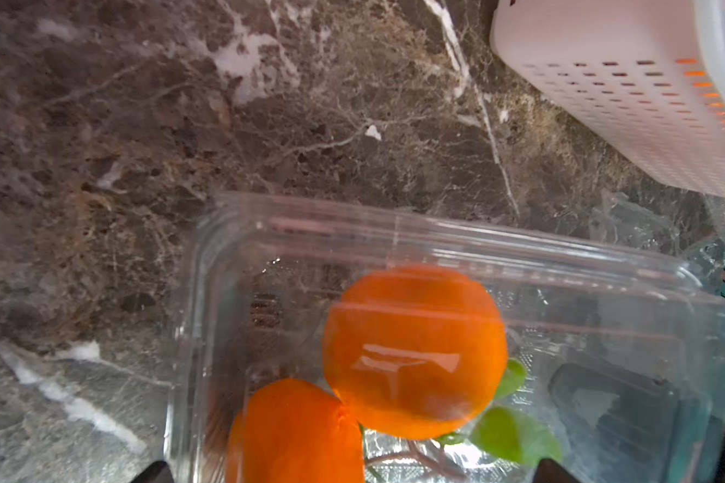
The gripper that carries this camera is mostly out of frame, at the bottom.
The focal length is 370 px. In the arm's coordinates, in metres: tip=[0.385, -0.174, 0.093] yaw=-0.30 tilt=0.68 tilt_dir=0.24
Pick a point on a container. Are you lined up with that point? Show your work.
Container: at (262, 255)
Spot straight below the gripper: (249, 377)
Error right in the image ≈ 0.007 m
Error up in the image ≈ 0.048 m
Image right, in the arm's axes = (cos(yaw), sin(yaw)) = (cos(-0.30), sin(-0.30)) = (0.955, -0.296)
Image up, in the arm's axes = (-sin(yaw), cos(yaw)) = (0.296, 0.955)
Move = error right · image right + error up · image up = 0.007 · (0.955, -0.296) + 0.048 · (0.296, 0.955) = (0.021, 0.044) m
Goal = tip + move = (0.385, -0.174) + (0.021, 0.044) = (0.406, -0.130) m
Length of the move = √(0.021² + 0.044²) = 0.049 m
Lined up (within 0.02 m)? 0.049 ≥ 0.02, so no
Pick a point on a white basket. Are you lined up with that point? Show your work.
White basket: at (694, 123)
Spot straight below the gripper: (249, 377)
Error right in the image ≈ 0.213 m
Error up in the image ≈ 0.107 m
Image right, in the arm's axes = (cos(yaw), sin(yaw)) = (cos(-0.30), sin(-0.30)) = (0.955, -0.296)
Image up, in the arm's axes = (-sin(yaw), cos(yaw)) = (0.296, 0.955)
Move = error right · image right + error up · image up = 0.213 · (0.955, -0.296) + 0.107 · (0.296, 0.955) = (0.235, 0.039) m
Goal = tip + move = (0.385, -0.174) + (0.235, 0.039) = (0.620, -0.135) m
Length of the move = √(0.235² + 0.039²) = 0.238 m
Lined up (within 0.02 m)? 0.238 ≥ 0.02, so no
